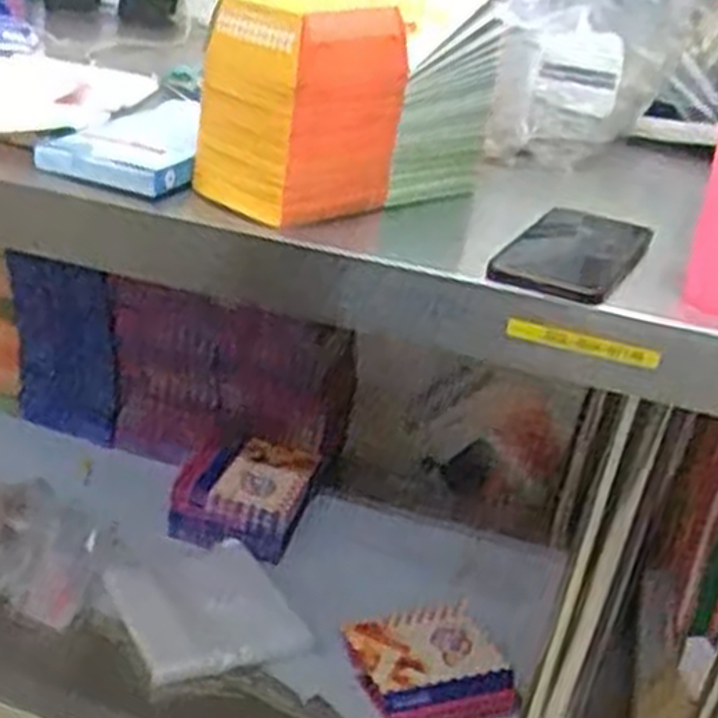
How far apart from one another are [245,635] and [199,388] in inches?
16.39

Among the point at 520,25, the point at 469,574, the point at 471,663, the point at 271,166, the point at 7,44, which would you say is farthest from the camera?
the point at 469,574

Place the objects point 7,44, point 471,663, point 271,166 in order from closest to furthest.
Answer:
point 271,166 < point 7,44 < point 471,663

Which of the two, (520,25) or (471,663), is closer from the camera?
(520,25)

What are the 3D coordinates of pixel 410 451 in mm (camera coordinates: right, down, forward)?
(73, 147, 1702)

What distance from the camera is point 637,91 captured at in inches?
44.80

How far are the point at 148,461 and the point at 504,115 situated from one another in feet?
2.674

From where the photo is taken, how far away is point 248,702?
120.2 cm

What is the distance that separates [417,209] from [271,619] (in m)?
0.594

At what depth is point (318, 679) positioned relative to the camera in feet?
4.030

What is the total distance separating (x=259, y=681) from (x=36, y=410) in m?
0.629

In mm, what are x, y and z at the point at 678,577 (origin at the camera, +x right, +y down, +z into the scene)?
(334, 237, 1211)

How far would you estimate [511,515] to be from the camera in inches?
65.34

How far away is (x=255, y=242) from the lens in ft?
2.588

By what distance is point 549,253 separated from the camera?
3.595 feet

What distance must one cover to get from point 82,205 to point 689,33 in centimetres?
64.9

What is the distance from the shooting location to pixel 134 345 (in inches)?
60.60

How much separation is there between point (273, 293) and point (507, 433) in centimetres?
84.6

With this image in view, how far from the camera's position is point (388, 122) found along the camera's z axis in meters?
0.846

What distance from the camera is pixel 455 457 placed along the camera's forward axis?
5.492ft

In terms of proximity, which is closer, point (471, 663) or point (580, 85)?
point (580, 85)

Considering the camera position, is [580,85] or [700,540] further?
[700,540]

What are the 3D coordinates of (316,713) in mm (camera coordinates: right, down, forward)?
(-51, 402, 1204)
